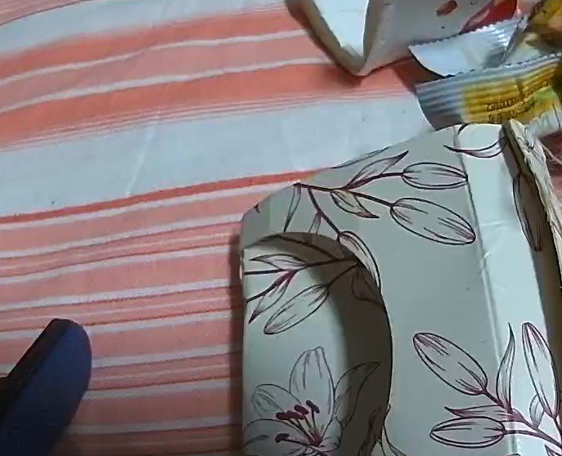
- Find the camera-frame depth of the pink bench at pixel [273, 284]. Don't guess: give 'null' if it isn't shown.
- null
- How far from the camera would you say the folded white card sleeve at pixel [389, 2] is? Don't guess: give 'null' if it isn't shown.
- 129 mm
